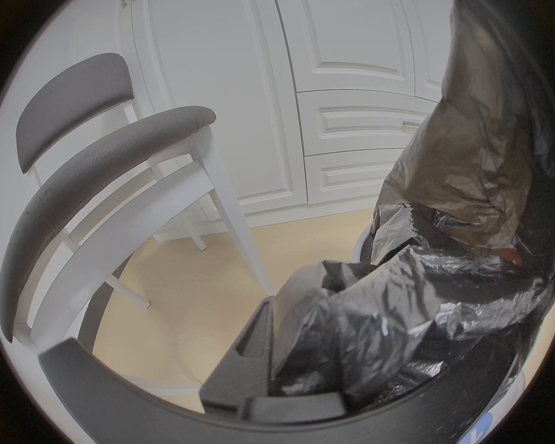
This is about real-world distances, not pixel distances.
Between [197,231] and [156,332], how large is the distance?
0.440 metres

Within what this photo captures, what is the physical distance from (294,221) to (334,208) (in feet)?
0.570

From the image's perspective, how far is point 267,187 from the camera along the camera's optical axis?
50.2 centimetres

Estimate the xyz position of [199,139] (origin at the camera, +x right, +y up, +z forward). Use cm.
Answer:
(-8.2, 8.8, 13.5)

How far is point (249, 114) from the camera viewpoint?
344 millimetres

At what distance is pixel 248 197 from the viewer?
52.7 cm

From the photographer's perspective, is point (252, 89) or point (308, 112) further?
point (308, 112)

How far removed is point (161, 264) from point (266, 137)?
676 millimetres

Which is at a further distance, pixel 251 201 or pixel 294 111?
pixel 251 201

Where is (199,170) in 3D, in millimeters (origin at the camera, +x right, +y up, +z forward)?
(-86, 58, 151)

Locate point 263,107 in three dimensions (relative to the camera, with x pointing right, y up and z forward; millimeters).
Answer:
(-36, 305, 334)

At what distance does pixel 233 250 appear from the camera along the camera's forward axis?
56.3 cm

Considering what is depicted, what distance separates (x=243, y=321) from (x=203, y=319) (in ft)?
0.418

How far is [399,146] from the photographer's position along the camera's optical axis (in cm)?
39.1

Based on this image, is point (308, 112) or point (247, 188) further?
point (247, 188)

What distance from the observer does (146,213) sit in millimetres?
109

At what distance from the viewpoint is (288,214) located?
59.1cm

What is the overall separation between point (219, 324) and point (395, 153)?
0.789 metres

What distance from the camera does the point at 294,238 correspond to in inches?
21.67

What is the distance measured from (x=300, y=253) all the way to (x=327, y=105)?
1.494 feet

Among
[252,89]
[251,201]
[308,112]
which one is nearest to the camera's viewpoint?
[252,89]

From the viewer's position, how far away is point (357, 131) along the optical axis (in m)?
0.376

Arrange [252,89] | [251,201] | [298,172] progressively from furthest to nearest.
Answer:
[251,201], [298,172], [252,89]
